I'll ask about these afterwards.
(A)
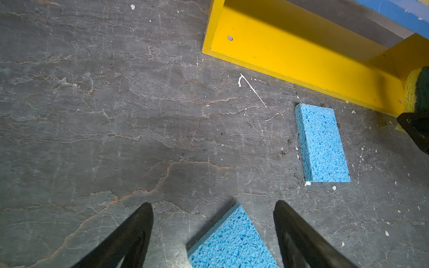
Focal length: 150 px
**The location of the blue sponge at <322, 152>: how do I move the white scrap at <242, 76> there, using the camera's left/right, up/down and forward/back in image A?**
12.6 cm to the right, then 11.9 cm down, then 1.7 cm back

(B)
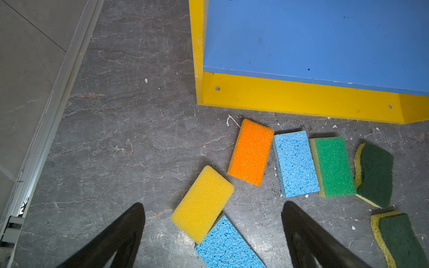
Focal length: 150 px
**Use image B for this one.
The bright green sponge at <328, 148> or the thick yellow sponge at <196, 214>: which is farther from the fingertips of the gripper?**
The bright green sponge

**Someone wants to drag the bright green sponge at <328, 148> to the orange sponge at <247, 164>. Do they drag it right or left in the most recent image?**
Left

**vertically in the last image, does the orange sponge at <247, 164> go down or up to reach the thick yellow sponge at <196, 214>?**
Down

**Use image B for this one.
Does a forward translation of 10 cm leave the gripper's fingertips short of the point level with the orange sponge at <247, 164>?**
Yes

